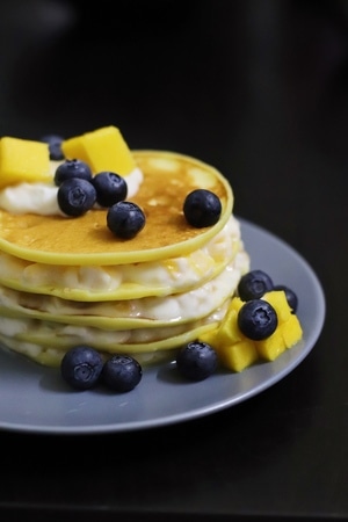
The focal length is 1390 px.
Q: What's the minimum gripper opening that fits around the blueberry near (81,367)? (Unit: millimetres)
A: The breadth of the blueberry near (81,367) is about 15 millimetres.
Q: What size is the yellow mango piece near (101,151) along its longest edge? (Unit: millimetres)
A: The maximum extent of the yellow mango piece near (101,151) is roughly 27 millimetres.
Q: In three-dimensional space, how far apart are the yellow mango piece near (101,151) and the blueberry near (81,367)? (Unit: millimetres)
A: The actual distance between the yellow mango piece near (101,151) and the blueberry near (81,367) is close to 95 millimetres.
